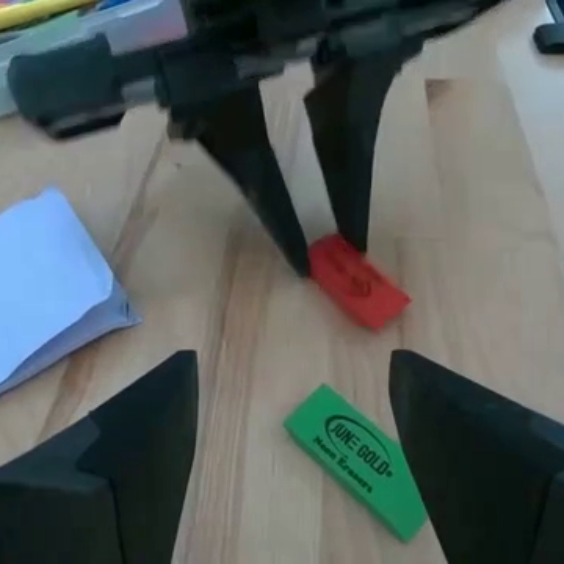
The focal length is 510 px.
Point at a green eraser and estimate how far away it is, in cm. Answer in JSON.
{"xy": [342, 439], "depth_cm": 15.7}
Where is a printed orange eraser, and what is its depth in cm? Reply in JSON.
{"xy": [365, 295], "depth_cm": 19.0}
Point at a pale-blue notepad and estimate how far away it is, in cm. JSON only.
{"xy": [14, 296], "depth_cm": 18.9}
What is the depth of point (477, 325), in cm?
18.7
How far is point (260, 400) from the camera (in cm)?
17.1
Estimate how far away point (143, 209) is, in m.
0.232
